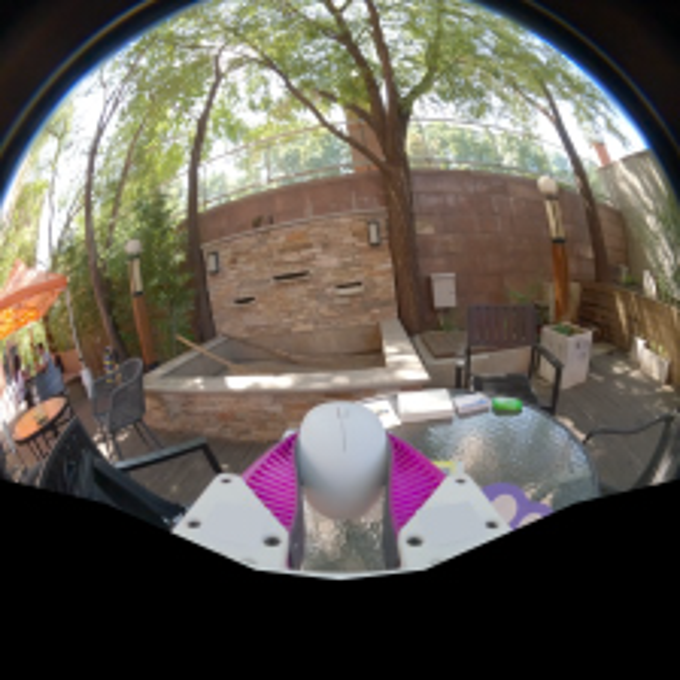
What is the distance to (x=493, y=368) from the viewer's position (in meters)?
2.27

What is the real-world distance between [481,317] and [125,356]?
4.99 m

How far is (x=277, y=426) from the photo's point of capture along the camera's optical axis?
177.2 centimetres

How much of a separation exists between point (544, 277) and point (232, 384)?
14.378ft

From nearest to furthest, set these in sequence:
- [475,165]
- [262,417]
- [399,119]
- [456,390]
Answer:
1. [456,390]
2. [262,417]
3. [399,119]
4. [475,165]

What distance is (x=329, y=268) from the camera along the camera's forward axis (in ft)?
10.82

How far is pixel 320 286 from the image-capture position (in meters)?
3.38

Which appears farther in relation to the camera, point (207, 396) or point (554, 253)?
point (554, 253)

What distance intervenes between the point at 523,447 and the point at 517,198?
404.2 cm

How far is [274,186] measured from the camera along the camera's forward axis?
3234 mm

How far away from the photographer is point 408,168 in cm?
269.9

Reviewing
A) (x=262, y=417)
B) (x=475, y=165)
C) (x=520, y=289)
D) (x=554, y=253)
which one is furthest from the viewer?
(x=520, y=289)

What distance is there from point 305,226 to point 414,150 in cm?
194.1

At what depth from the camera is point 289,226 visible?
3.20m

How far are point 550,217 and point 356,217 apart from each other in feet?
7.80

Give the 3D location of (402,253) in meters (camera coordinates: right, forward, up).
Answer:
(0.735, 2.998, 1.021)

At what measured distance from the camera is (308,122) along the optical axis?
2.86 metres

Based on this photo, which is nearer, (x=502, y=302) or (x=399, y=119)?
(x=399, y=119)

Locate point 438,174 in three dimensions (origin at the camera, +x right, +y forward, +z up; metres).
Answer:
(1.370, 2.996, 2.298)

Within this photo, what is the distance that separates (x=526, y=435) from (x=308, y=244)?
3221 millimetres

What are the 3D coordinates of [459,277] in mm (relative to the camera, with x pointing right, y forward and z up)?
(1663, 3373, 856)

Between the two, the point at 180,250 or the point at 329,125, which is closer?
the point at 329,125

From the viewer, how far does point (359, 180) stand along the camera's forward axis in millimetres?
3066
